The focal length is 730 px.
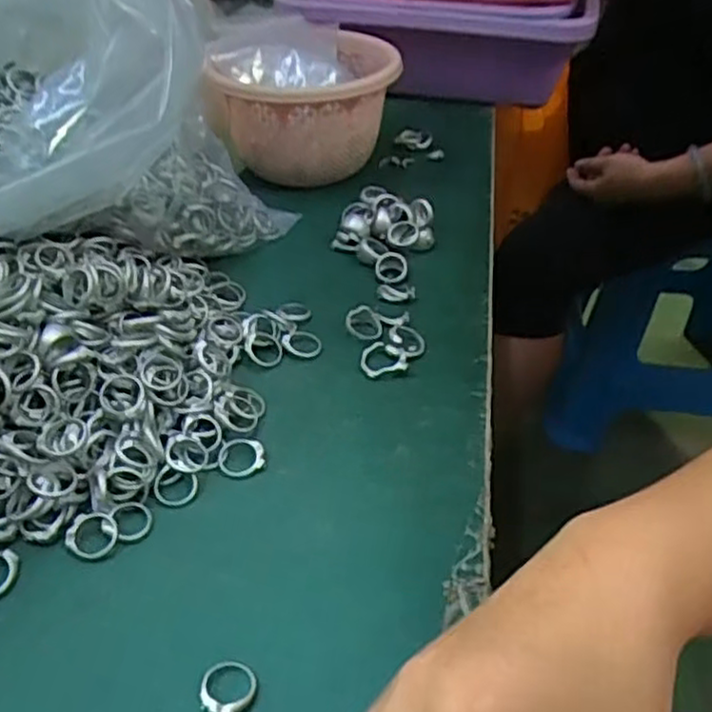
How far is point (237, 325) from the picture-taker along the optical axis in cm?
41.5

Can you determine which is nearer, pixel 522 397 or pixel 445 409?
pixel 445 409

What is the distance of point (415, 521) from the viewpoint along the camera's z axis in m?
0.327

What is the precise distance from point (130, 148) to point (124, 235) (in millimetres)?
98

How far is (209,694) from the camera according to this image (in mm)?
260

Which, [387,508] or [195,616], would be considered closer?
[195,616]

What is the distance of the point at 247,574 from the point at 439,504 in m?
0.090

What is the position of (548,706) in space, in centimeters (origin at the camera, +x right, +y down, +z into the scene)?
(4.9, 8.9, 18.7)

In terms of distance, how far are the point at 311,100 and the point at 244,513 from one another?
0.987ft

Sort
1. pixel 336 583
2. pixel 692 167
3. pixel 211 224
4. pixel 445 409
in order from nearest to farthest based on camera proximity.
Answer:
pixel 336 583, pixel 445 409, pixel 211 224, pixel 692 167

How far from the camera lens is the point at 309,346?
424mm

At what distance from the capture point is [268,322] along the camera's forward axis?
1.385 feet

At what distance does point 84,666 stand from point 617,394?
3.531 feet

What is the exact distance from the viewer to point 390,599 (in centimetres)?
29.9

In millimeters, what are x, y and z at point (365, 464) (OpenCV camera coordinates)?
(5, 52, 356)

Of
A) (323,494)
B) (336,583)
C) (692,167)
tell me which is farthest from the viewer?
(692,167)

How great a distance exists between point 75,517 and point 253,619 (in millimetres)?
93

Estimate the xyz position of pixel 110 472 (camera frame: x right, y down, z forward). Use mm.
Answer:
(-109, 52, 326)

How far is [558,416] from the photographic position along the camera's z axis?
4.055 feet

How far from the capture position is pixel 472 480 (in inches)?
13.63

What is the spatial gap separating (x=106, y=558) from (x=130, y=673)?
0.181 feet

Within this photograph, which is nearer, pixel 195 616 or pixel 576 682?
pixel 576 682

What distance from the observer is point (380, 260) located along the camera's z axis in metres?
0.484
